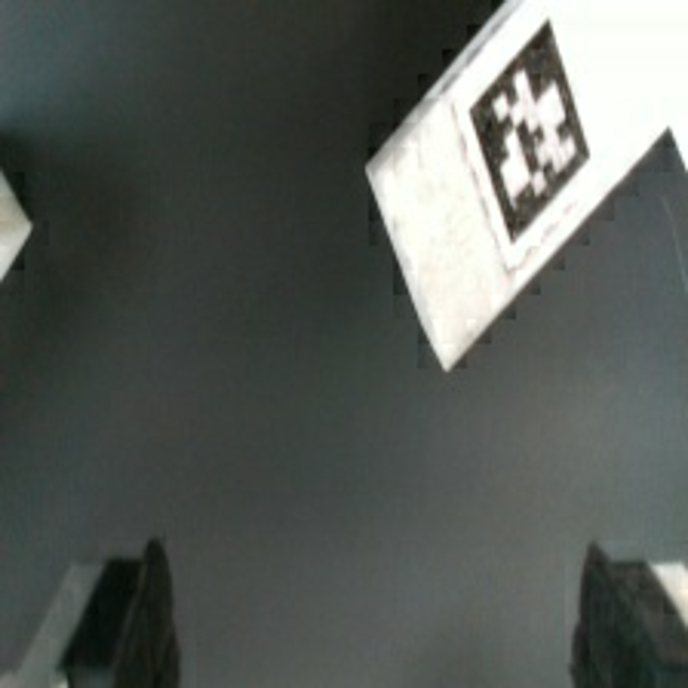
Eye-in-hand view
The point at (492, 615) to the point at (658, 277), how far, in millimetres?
74
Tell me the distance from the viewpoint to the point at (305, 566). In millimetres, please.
146
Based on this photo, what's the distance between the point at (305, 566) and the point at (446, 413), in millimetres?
50
